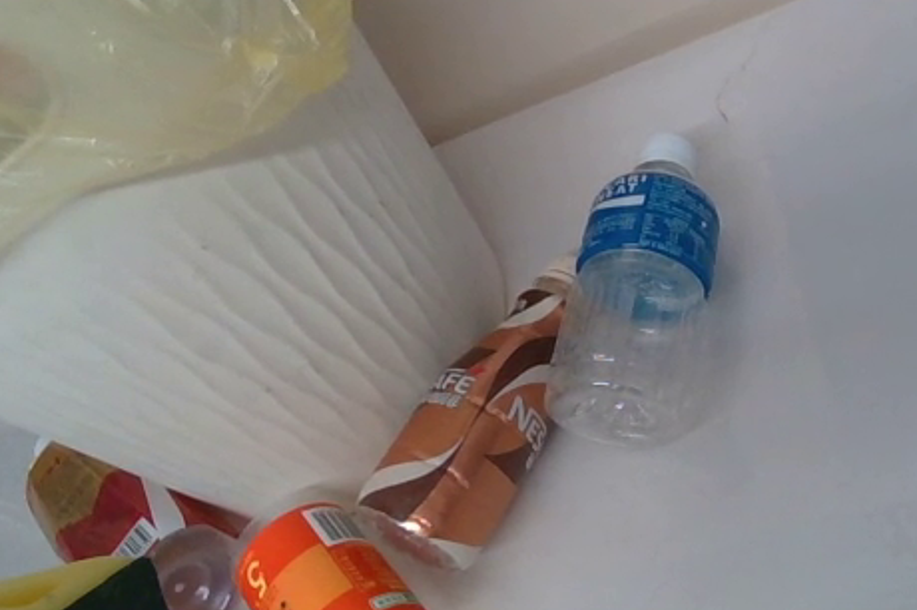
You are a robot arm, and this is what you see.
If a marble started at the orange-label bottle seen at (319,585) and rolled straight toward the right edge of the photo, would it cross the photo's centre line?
yes
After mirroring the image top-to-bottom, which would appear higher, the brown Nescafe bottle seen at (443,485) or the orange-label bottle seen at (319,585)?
the orange-label bottle
